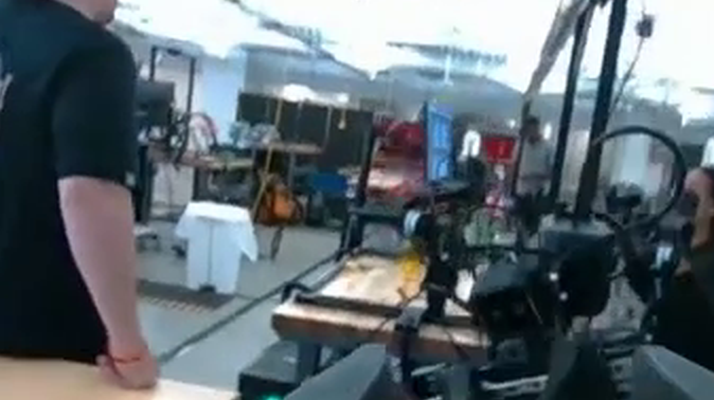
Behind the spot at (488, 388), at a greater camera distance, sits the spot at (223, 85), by 5.55 metres.
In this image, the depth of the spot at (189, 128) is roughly 6.08 metres.
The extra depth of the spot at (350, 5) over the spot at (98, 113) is 4.51 metres.
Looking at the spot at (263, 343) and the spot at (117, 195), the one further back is the spot at (263, 343).
